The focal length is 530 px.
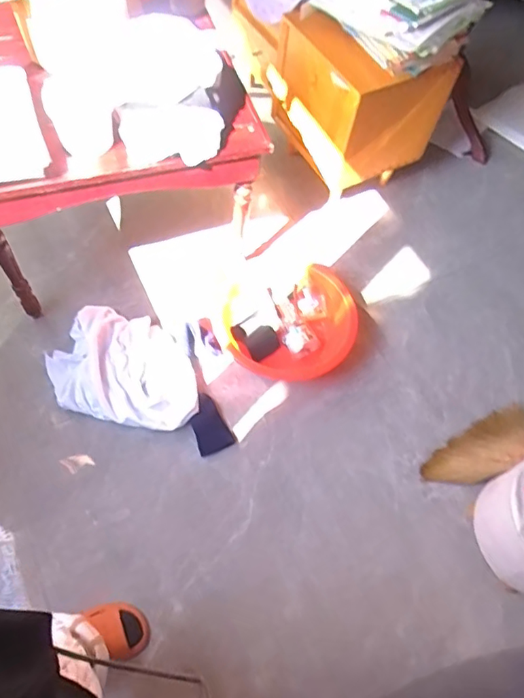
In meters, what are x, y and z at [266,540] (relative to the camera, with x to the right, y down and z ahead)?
(0.010, 0.437, 1.219)

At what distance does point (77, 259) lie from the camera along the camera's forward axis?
5.015 feet

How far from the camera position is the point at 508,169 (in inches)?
73.62

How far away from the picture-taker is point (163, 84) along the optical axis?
4.412ft

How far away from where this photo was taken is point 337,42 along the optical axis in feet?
4.705

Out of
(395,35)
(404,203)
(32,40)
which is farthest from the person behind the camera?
(404,203)

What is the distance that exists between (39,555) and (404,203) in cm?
146.6

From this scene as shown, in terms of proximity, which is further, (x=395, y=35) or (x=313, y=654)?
(x=395, y=35)

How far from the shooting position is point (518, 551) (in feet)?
3.481

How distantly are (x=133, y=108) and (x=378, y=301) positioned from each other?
2.862 ft

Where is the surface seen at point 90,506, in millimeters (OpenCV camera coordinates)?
(-398, 365, 1220)

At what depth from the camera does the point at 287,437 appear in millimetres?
1351

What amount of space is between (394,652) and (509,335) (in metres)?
0.912

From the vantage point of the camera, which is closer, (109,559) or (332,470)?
(109,559)

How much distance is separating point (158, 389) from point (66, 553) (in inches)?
16.74

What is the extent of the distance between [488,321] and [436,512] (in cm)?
60.2

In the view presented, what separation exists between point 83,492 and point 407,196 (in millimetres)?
1348

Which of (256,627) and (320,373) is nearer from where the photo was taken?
(256,627)

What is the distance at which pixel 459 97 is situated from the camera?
5.740ft

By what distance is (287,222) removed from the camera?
1680 mm

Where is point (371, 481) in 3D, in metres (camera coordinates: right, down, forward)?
(0.268, 0.324, 1.321)

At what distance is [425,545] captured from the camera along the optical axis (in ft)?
4.137

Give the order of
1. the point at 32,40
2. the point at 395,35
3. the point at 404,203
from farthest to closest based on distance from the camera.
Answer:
the point at 404,203 > the point at 395,35 > the point at 32,40
